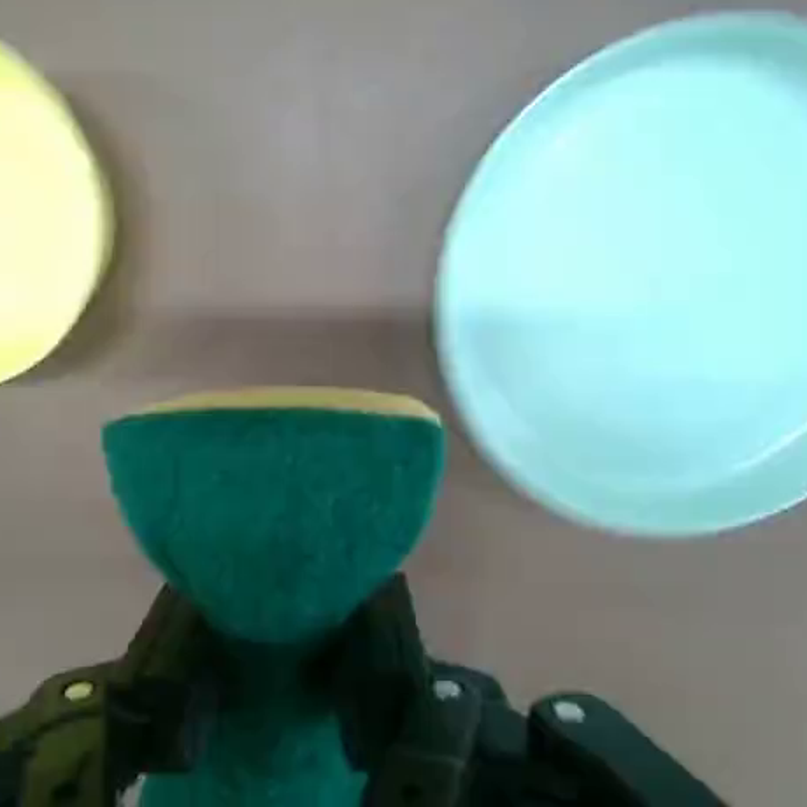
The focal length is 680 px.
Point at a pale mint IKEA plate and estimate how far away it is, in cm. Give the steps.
Location: (662, 316)
Endpoints: (660, 25), (660, 535)
Span in pixels = 535 - 25 = 510 px
True span ≈ 18.4 cm
Depth = focal length × true span / span in pixels = 680 × 18.4 / 510 = 24.5 cm
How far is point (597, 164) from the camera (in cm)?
24.8
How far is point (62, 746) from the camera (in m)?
0.09
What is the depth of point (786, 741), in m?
0.31
